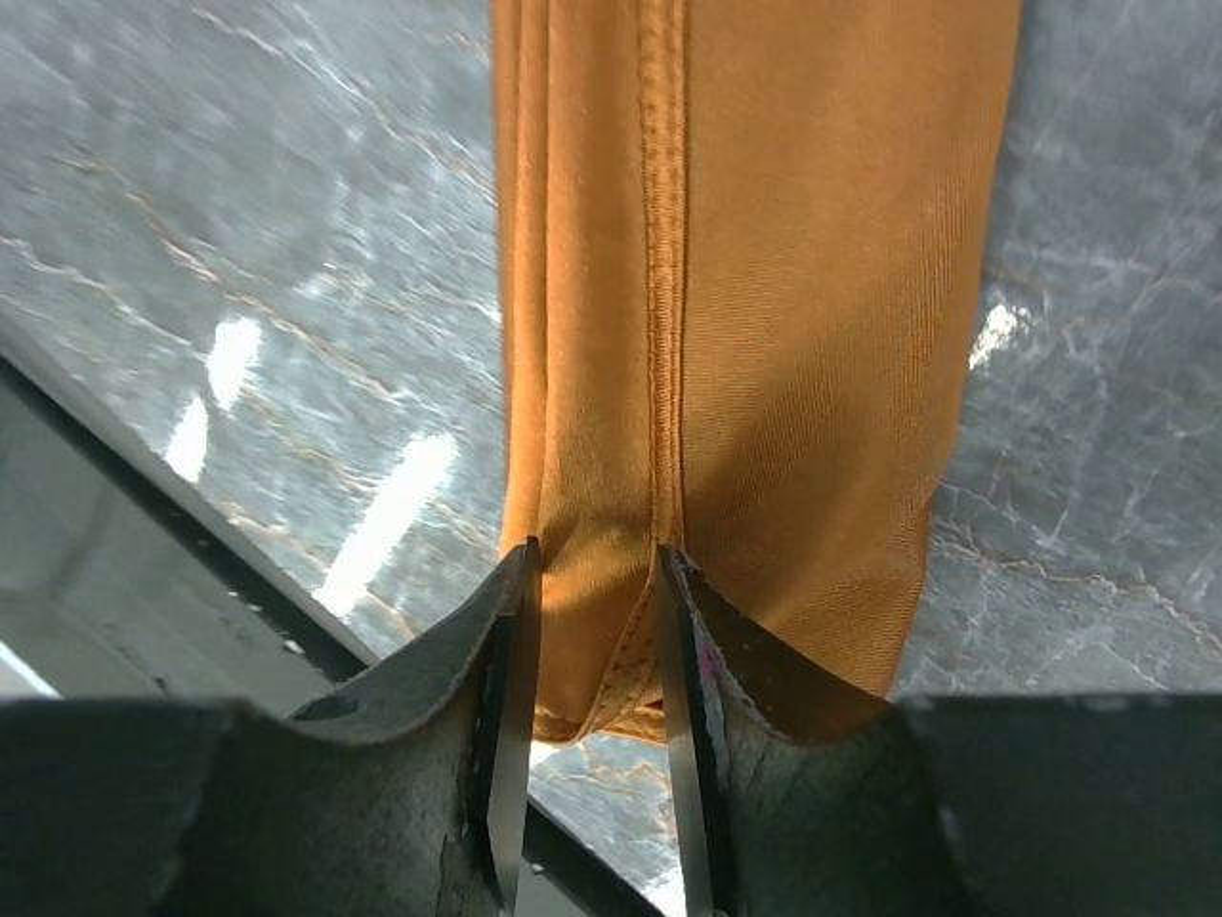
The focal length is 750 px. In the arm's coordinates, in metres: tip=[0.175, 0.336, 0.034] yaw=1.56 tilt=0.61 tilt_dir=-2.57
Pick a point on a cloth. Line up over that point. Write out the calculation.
Cloth: at (745, 182)
Spot straight below the gripper: (616, 541)
Error right in the image ≈ 0.021 m
Error up in the image ≈ 0.071 m
Image right, in the arm's axes = (cos(yaw), sin(yaw)) = (cos(1.56), sin(1.56)) = (0.011, 1.000)
Image up, in the arm's axes = (-sin(yaw), cos(yaw)) = (-1.000, 0.011)
Move = error right × image right + error up × image up = 0.021 × (0.011, 1.000) + 0.071 × (-1.000, 0.011) = (-0.071, 0.022) m
Goal = tip + move = (0.175, 0.336) + (-0.071, 0.022) = (0.104, 0.358) m
Distance to move = √((-0.071)² + 0.022²) = 0.074 m
Already lined up (within 0.02 m)? 0.074 ≥ 0.02, so no
